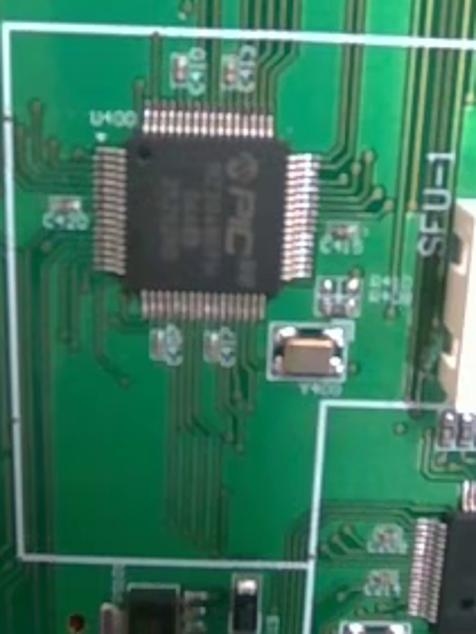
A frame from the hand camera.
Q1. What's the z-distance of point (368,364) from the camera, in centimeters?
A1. ~5.9 centimeters.

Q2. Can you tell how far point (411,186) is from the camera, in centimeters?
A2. ~5.5 centimeters.

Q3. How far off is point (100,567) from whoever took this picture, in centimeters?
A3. ~6.3 centimeters.

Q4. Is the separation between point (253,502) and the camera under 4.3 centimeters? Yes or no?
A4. No.

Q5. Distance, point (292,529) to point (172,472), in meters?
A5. ~0.009 meters.

